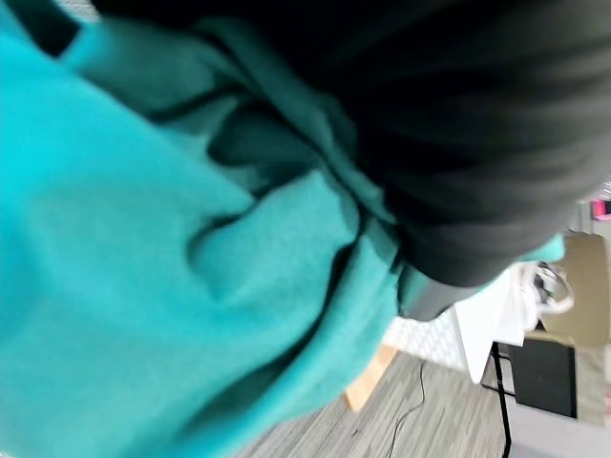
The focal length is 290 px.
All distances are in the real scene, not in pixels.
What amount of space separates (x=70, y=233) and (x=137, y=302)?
20 mm

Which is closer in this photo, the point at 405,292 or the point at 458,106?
the point at 458,106

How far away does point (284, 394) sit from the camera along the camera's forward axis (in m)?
0.07

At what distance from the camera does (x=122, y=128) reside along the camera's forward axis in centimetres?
6.5

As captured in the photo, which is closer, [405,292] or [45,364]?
[45,364]

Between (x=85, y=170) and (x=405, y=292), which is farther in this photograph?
(x=405, y=292)

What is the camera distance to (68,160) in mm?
62

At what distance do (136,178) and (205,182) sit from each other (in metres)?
0.01

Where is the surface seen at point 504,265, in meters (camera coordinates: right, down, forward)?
(0.059, 0.009, 0.090)

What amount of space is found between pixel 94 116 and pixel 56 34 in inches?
1.30

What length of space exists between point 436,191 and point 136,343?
0.08 m

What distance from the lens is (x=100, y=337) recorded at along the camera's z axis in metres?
0.06

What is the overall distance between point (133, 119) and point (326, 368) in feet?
0.26

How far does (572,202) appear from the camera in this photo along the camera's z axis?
0.248 ft

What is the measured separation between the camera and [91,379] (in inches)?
2.50

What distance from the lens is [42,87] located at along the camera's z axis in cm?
6.1

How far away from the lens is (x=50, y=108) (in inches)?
2.40

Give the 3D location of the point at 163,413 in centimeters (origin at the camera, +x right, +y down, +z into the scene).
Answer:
(-3.7, 4.3, 7.2)

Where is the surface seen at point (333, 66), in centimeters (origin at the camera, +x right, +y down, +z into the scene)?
(0.5, -4.3, 7.2)

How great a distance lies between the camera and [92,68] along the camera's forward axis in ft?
0.23

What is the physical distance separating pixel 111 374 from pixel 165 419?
0.060 feet
